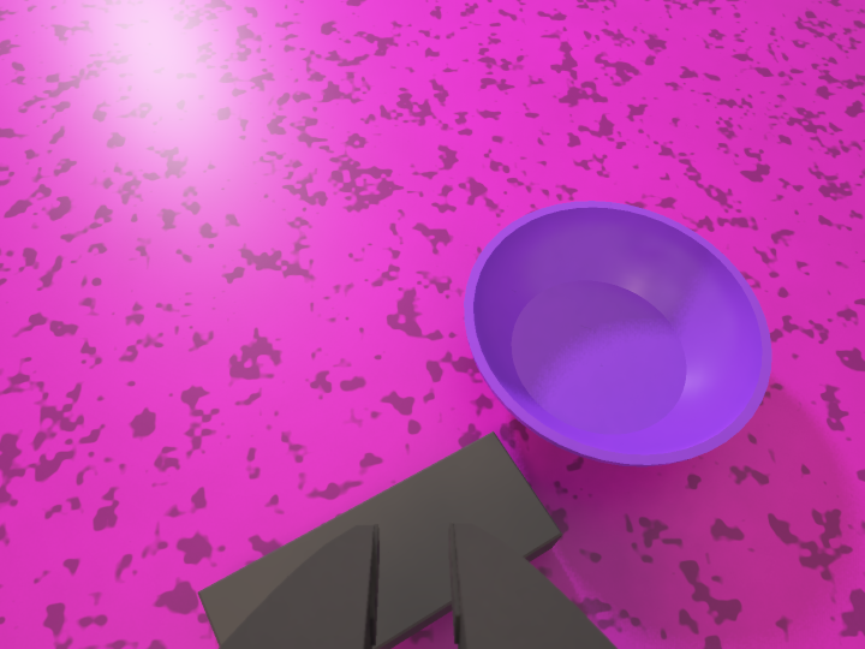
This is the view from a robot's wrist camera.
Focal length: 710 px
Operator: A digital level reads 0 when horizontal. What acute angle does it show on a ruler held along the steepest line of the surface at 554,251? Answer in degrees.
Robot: Approximately 50 degrees
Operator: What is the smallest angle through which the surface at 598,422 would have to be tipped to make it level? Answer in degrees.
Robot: Approximately 0 degrees
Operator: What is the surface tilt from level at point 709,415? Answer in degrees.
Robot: Approximately 52 degrees
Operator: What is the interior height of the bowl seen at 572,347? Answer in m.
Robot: Approximately 0.028 metres
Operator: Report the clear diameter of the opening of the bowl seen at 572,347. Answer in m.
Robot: Approximately 0.114 metres
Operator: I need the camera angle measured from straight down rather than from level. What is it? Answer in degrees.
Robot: Approximately 32 degrees
